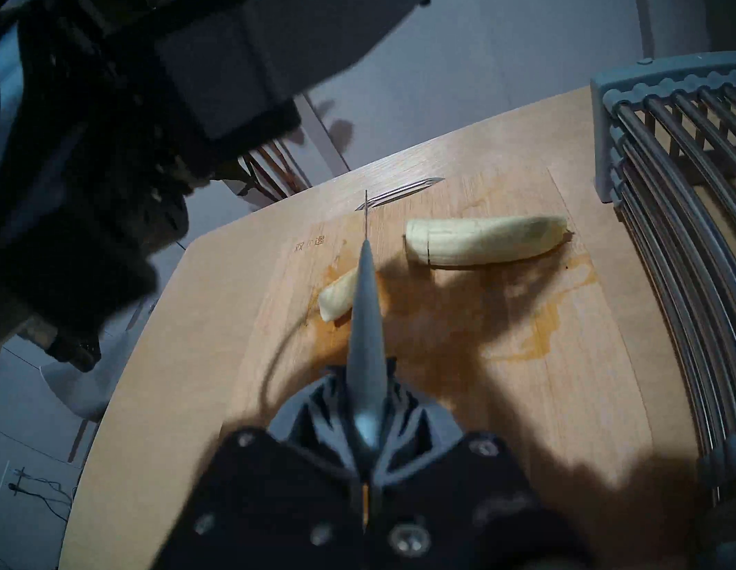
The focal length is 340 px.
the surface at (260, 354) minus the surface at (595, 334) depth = 11 centimetres
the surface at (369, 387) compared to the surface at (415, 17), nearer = The surface at (369, 387)
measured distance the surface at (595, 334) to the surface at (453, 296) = 8 centimetres
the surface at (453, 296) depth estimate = 21 centimetres
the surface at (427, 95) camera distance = 136 centimetres
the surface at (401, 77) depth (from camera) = 131 centimetres
